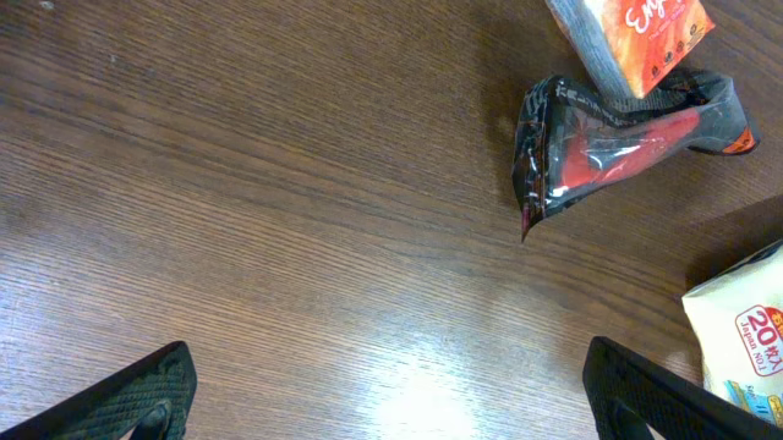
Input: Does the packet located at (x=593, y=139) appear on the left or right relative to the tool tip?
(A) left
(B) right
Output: B
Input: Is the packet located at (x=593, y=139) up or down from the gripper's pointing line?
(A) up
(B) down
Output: A
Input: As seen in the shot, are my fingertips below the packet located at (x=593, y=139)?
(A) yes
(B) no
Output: A
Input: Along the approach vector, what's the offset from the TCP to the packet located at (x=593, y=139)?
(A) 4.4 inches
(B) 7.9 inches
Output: A
